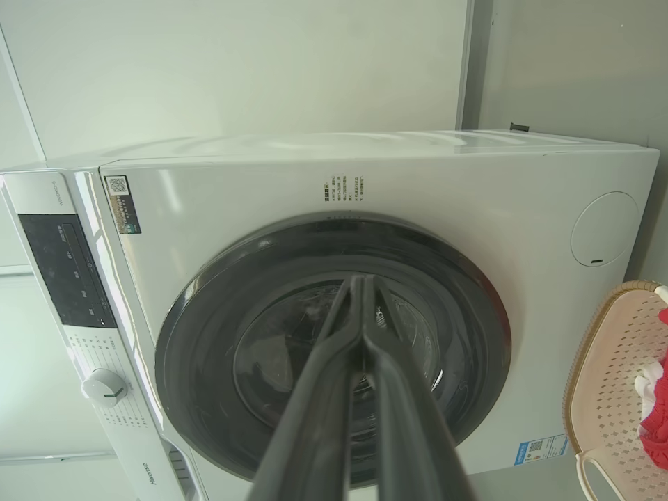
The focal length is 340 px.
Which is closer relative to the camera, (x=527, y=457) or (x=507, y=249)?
(x=507, y=249)

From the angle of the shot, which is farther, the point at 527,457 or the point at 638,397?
the point at 527,457

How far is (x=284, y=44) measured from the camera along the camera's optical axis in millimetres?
894

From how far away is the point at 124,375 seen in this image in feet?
1.764

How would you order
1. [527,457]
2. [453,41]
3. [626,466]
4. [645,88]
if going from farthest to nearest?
1. [453,41]
2. [527,457]
3. [645,88]
4. [626,466]

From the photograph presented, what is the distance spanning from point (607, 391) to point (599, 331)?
0.392 feet

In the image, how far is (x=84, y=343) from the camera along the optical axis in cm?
52.9

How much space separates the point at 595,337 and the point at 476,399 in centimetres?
19.1

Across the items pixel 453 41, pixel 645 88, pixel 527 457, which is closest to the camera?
pixel 645 88

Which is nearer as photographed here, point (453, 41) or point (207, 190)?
point (207, 190)

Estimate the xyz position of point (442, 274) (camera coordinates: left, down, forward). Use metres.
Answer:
(-0.138, 0.030, 0.417)

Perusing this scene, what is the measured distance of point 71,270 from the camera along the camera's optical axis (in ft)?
1.608

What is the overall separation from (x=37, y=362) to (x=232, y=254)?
114.6cm

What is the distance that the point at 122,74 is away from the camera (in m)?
0.909

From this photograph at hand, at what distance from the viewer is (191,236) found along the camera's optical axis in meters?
0.422

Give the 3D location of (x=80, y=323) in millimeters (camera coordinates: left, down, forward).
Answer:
(355, 104, 517)

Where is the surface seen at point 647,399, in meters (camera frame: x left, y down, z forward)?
(-0.437, 0.206, 0.400)

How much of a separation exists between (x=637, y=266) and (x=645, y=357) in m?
0.147

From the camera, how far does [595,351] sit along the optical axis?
1.339 feet

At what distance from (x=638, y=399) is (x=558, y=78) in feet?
2.010

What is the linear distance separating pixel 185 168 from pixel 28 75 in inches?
32.56

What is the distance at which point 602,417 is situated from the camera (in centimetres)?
43.3

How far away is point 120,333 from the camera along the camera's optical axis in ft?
1.681
